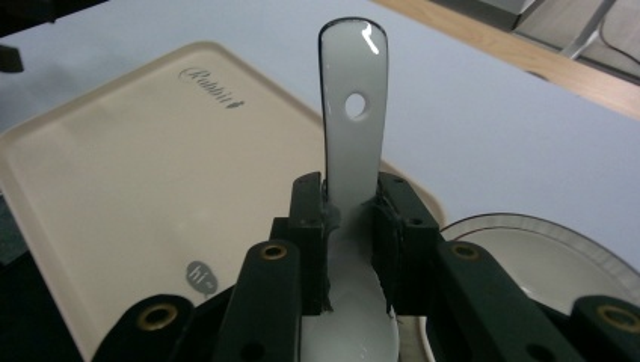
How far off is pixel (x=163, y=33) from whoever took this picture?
44.5 cm
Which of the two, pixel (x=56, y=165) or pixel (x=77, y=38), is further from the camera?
pixel (x=77, y=38)
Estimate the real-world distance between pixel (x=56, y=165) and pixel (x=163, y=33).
22.9 cm
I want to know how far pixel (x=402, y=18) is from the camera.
46.1 cm
